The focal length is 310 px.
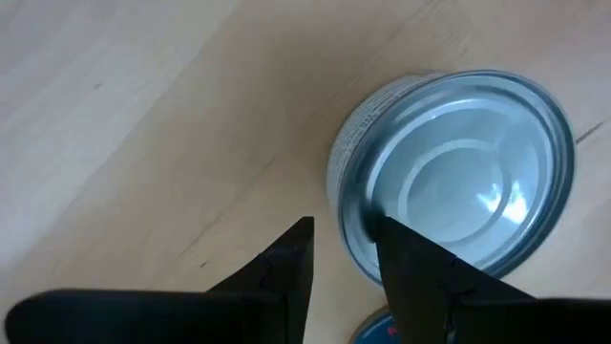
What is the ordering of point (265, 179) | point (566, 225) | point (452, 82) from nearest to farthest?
1. point (452, 82)
2. point (265, 179)
3. point (566, 225)

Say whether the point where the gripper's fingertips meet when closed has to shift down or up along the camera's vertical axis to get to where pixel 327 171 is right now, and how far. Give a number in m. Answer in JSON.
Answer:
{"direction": "up", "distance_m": 0.020}

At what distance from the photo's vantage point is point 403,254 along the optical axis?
0.079 meters

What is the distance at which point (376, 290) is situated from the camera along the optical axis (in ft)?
0.481

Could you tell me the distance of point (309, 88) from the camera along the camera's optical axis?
10.9 centimetres

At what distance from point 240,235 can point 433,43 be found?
103 mm

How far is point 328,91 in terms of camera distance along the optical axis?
0.110 metres

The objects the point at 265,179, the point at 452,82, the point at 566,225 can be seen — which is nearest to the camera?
the point at 452,82

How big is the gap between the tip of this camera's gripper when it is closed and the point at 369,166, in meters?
0.025

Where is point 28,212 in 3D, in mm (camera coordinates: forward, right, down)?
(109, -100, 13)

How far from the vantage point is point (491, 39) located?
0.112 metres

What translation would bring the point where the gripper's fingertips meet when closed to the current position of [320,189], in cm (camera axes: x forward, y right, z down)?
(1.4, -0.5, -1.3)

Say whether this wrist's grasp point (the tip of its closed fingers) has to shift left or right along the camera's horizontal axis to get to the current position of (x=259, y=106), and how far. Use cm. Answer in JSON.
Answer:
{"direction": "left", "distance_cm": 2.7}

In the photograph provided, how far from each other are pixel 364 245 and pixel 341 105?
5.1 cm

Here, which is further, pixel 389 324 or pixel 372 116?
pixel 389 324

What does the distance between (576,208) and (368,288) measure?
0.352 ft

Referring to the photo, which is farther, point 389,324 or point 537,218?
point 389,324

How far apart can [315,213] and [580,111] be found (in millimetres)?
119

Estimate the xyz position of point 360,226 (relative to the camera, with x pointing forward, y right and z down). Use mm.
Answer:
(109, 18, 18)

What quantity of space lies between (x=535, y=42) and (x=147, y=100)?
0.141m

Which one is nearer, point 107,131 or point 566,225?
point 107,131

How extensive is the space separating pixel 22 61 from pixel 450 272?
132 millimetres

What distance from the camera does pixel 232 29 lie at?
0.098 metres

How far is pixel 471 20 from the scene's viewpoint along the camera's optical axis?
0.109 metres

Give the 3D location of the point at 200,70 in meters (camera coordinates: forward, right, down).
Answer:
(0.101, -0.036, -0.034)

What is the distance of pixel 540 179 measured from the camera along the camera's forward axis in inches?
4.65

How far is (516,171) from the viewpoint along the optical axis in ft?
0.382
